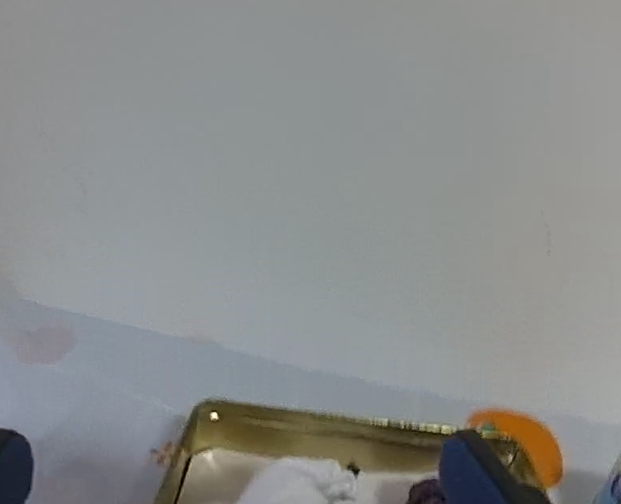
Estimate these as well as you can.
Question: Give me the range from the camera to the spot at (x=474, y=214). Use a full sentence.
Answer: The distance between the lens and the spot at (x=474, y=214) is 34.4 cm.

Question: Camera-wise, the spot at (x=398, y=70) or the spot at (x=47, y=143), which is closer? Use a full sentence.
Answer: From the camera's viewpoint, the closer of the spot at (x=398, y=70) and the spot at (x=47, y=143) is the spot at (x=398, y=70).

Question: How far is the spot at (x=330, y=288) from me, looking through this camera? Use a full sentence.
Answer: Looking through the camera, the spot at (x=330, y=288) is about 38.3 cm away.

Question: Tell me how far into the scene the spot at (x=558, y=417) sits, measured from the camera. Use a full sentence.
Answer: Relative to the camera, the spot at (x=558, y=417) sits at a depth of 38.6 cm.

